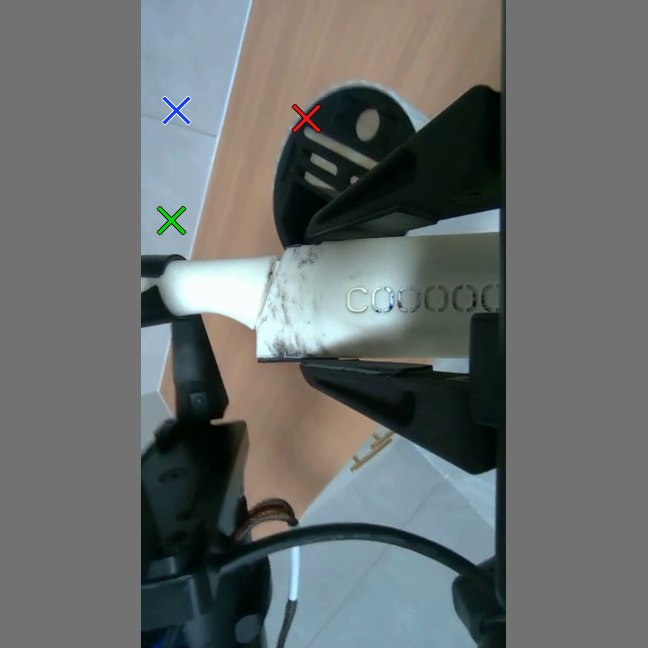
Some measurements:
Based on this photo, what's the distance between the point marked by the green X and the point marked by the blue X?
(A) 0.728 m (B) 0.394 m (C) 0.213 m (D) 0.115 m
C
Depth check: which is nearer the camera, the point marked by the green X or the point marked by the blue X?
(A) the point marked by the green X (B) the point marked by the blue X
B
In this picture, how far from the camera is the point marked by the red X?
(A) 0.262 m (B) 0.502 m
A
